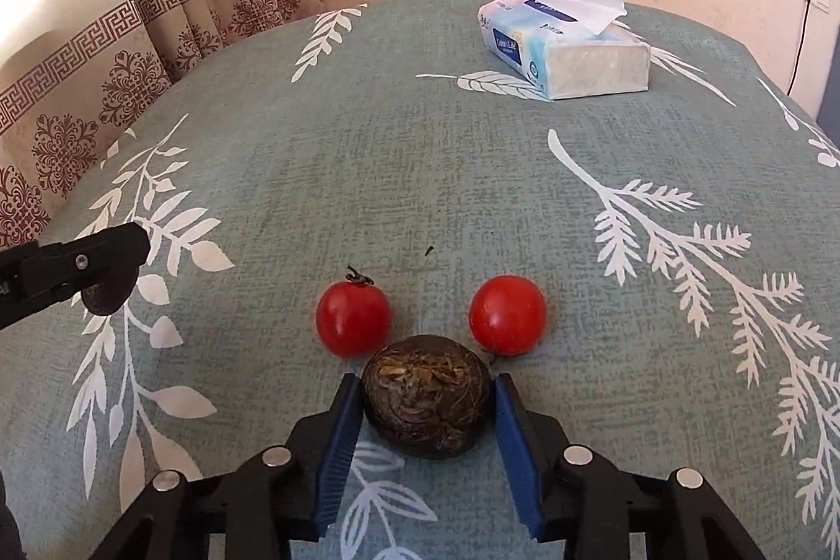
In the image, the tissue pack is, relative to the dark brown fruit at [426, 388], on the right.
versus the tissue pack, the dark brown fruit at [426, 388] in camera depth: closer
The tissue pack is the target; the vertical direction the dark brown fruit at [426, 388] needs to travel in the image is up.
